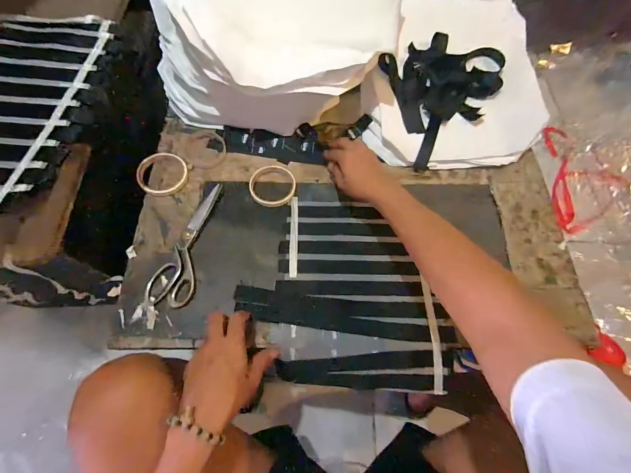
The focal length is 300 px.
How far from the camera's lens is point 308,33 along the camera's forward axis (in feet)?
1.80

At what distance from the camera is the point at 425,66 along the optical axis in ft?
2.14

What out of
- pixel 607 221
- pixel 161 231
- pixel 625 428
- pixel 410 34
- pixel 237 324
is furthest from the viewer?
pixel 607 221

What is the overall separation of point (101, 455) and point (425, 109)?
751 mm

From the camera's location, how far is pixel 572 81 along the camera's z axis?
116.5 cm

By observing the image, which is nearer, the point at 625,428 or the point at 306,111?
the point at 625,428

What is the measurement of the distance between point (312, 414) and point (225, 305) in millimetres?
441

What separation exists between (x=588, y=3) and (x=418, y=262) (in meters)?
1.49

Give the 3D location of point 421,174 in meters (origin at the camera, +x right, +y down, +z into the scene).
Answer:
(0.211, -0.124, 0.597)

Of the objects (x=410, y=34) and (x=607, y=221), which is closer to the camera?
(x=410, y=34)

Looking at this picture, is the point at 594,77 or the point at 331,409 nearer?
the point at 331,409

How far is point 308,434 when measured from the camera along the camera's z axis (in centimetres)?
72.7

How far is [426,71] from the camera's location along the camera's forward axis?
0.65m

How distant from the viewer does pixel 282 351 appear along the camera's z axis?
0.45m

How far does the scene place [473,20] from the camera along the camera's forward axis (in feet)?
2.20

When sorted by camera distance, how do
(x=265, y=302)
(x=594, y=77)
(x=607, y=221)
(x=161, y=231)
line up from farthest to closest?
(x=594, y=77)
(x=607, y=221)
(x=161, y=231)
(x=265, y=302)

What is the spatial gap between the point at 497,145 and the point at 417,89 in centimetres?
20.0

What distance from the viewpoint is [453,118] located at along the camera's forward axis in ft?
2.05

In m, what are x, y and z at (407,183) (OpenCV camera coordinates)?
(0.186, -0.107, 0.605)

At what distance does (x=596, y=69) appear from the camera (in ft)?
3.67

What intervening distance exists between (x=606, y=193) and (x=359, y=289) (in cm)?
99.2

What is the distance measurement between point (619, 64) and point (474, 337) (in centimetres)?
137.0

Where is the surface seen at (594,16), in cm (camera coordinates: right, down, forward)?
(107.5, -85.1, 116.0)
